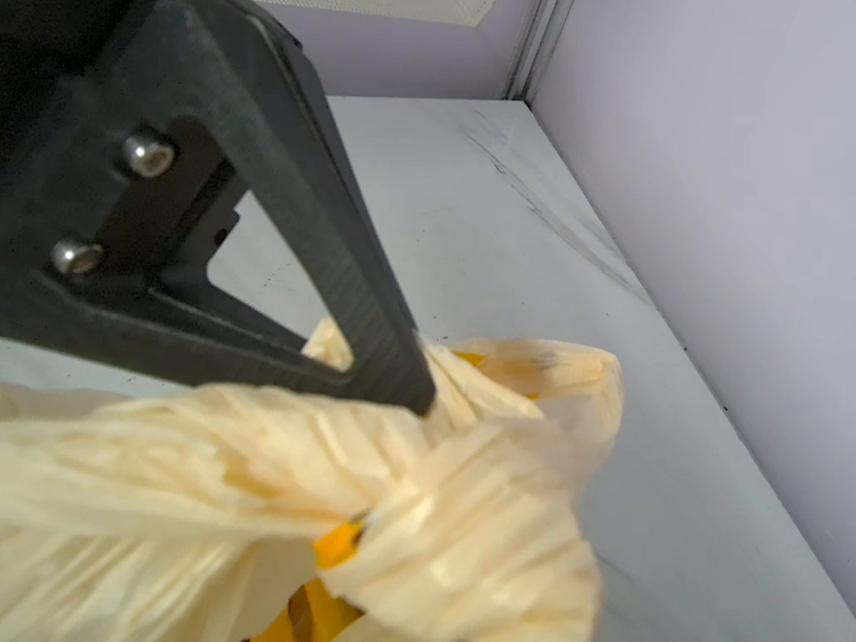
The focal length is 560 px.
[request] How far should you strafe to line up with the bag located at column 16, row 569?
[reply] Left by 67 millimeters.
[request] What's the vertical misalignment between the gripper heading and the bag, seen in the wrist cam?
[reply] Up by 16 millimeters.
